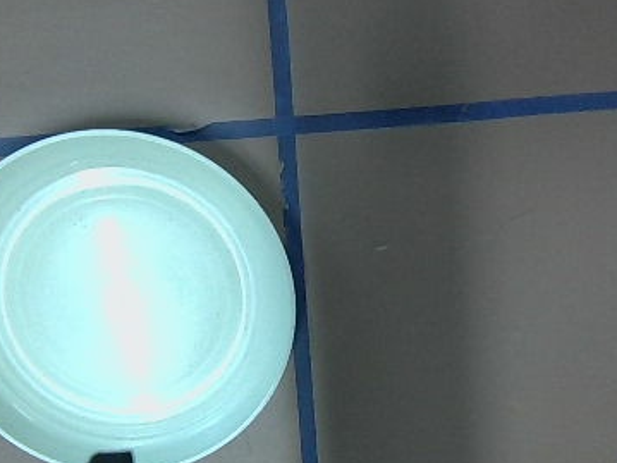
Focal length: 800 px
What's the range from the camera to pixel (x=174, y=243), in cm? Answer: around 45.2 cm
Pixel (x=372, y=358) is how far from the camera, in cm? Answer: around 47.7 cm
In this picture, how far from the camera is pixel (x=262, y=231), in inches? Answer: around 17.4 in
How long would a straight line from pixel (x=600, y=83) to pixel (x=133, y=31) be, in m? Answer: around 0.257 m
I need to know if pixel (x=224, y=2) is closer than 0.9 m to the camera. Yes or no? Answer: yes
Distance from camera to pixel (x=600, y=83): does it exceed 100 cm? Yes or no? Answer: no
